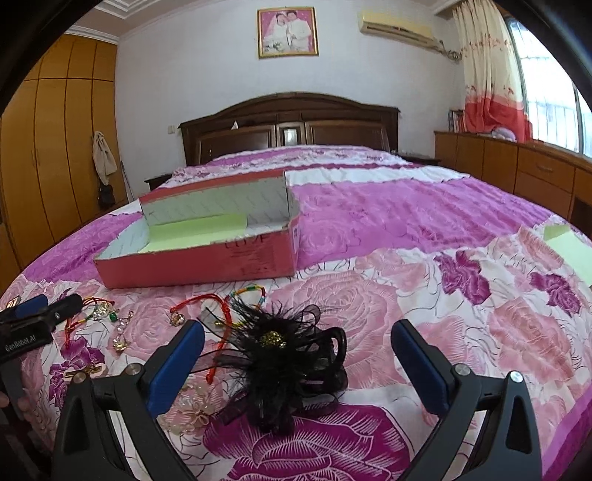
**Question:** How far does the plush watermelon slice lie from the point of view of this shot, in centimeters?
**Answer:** There isn't a plush watermelon slice in this view.

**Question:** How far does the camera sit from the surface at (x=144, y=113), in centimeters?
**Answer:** About 159.3 centimetres.

